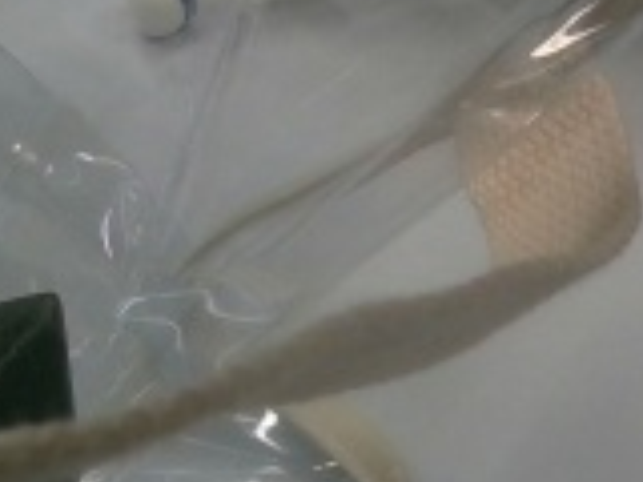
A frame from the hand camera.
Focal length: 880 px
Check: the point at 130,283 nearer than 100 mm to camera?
No
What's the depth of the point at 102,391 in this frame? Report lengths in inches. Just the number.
8.0
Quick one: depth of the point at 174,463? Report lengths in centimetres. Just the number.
18.6
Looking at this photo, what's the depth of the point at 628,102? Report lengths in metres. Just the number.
0.314
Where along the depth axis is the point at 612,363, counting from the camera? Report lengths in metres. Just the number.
0.222
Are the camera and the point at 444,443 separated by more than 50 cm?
No
